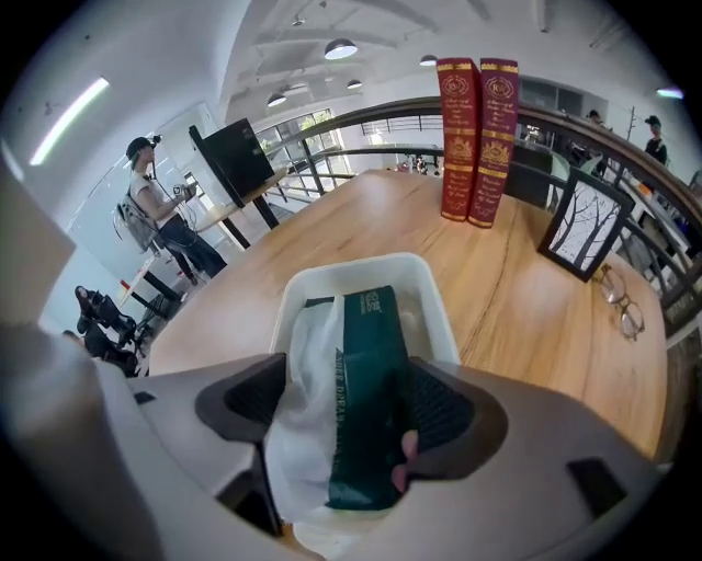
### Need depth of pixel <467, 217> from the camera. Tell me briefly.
The depth of pixel <467, 217> is 26.6 centimeters.

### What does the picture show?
A gripper holds a green and white soft package over a white container on a wooden table, with books, a picture frame and glasses nearby and people in the background.

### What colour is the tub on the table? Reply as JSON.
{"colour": "white"}

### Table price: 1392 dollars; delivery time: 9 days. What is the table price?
The table price is 1392 dollars.

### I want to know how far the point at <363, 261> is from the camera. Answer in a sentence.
The distance between the camera and the point at <363, 261> comes out to 13.6 centimeters.

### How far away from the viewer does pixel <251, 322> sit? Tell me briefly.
Pixel <251, 322> appears at a camera distance of 26.1 centimeters.

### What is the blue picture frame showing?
The picture frame is black, not blue, and it shows bare trees.

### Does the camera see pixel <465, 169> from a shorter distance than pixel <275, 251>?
yes

